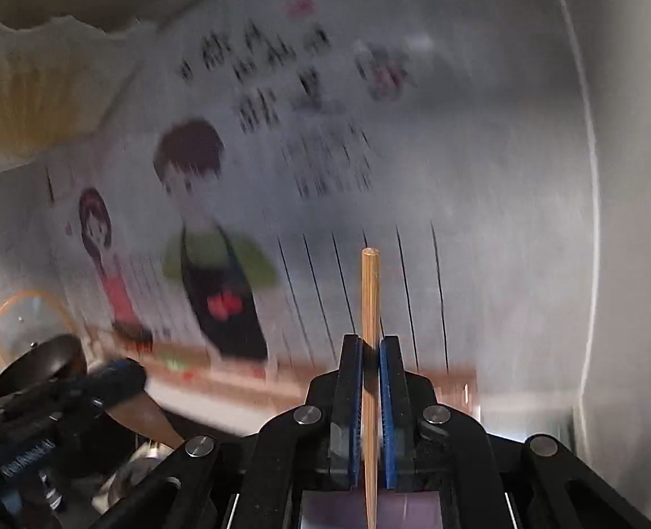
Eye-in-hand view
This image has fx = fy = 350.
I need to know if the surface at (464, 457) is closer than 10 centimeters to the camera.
Yes
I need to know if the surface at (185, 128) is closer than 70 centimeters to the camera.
Yes
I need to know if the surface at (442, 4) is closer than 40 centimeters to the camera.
Yes
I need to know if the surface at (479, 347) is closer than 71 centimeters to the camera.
Yes
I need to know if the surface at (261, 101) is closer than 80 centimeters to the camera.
Yes
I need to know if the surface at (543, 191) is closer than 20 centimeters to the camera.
No
